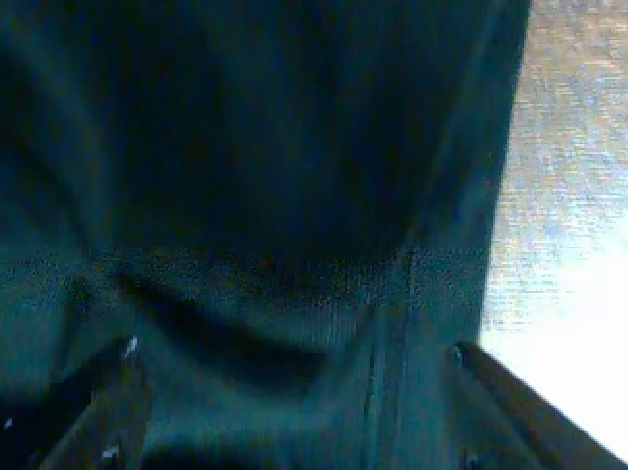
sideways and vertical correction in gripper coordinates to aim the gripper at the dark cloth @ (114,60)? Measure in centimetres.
Left: 3.8cm; up: 3.2cm.

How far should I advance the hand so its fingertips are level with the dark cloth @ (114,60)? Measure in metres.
0.056m.

